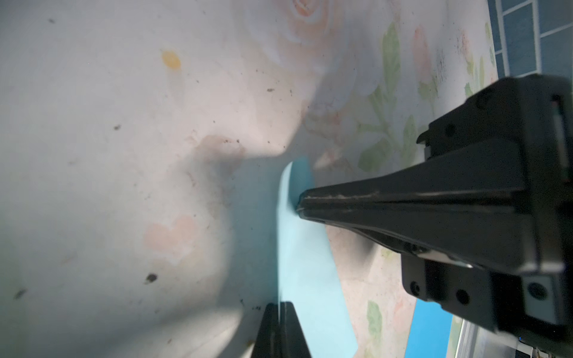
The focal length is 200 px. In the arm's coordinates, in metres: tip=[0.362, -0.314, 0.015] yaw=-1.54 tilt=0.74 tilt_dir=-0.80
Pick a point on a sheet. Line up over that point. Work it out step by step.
Sheet: at (305, 266)
Spot straight below the gripper: (277, 302)
Error right in the picture ≈ 0.018 m
Error up in the picture ≈ 0.012 m
Picture right, in the arm's axes = (cos(yaw), sin(yaw)) = (cos(-1.54), sin(-1.54)) = (0.031, -1.000)
Picture up, in the arm's axes = (-sin(yaw), cos(yaw)) = (1.000, 0.031)
Move = error right × picture right + error up × picture up = 0.018 × (0.031, -1.000) + 0.012 × (1.000, 0.031) = (0.013, -0.018) m
Target = tip + move = (0.362, -0.314) + (0.013, -0.018) = (0.375, -0.332) m
Distance to move = √(0.013² + (-0.018)²) = 0.022 m
Lined up already (within 0.02 m)? 0.022 ≥ 0.02, so no
